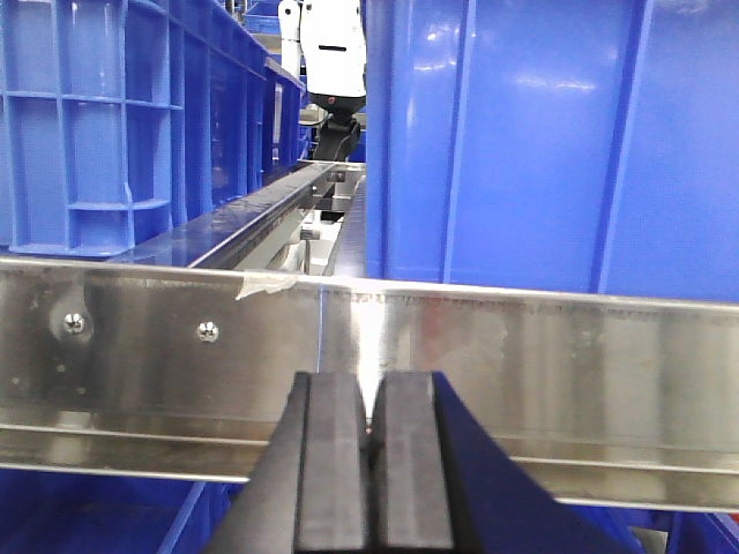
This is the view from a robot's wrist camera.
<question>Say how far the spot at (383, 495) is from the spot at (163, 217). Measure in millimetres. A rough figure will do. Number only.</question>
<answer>280</answer>
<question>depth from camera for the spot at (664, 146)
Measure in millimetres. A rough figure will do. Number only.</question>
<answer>250</answer>
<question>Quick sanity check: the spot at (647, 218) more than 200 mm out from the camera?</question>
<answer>yes</answer>
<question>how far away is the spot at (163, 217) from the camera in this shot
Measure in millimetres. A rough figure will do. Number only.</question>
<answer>328</answer>
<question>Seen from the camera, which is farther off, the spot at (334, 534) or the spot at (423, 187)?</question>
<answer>spot at (423, 187)</answer>
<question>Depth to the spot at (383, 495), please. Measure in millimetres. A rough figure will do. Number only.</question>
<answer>82</answer>
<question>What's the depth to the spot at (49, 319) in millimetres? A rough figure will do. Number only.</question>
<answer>236</answer>
